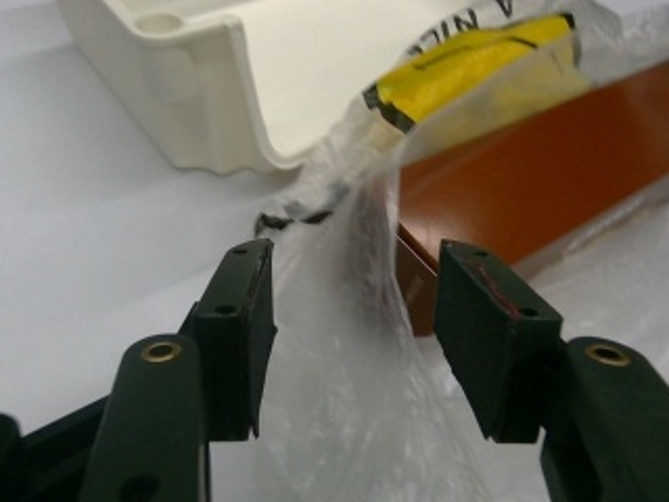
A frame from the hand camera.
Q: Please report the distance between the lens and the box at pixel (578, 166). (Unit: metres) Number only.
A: 0.17
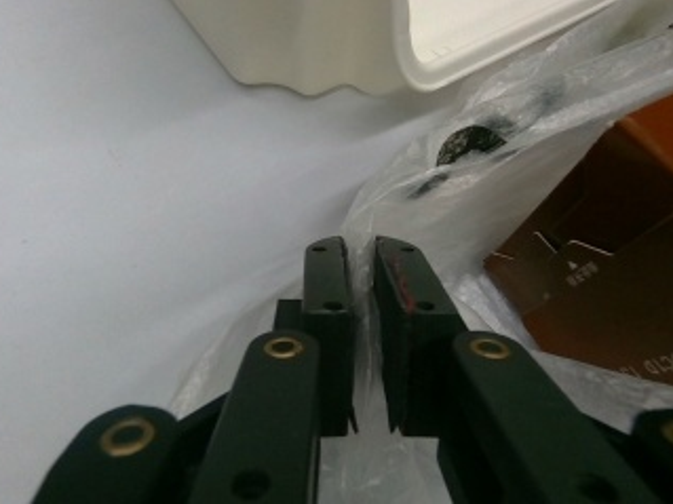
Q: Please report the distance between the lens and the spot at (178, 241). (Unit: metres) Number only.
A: 0.12
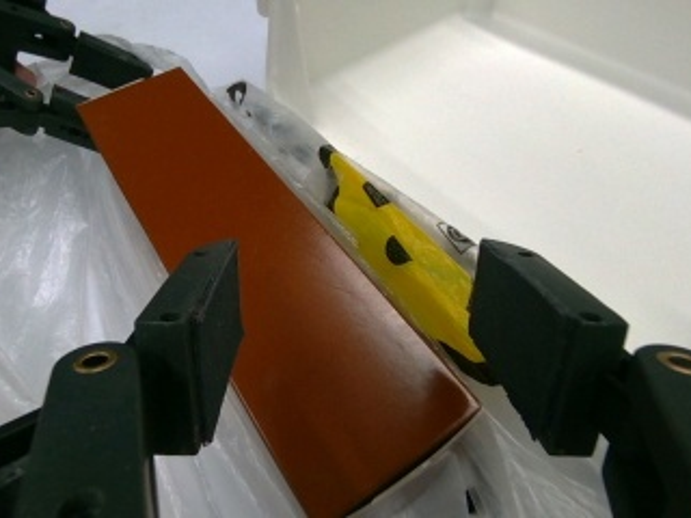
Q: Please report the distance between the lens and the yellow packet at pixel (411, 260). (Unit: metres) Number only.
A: 0.16
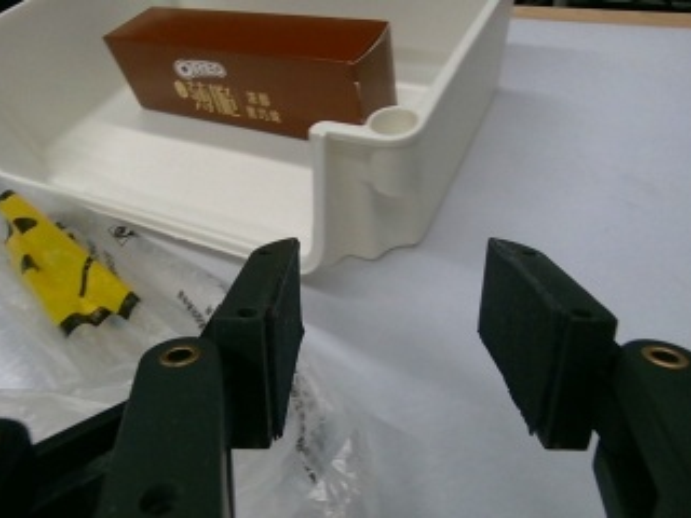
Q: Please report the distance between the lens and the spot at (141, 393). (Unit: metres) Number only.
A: 0.06
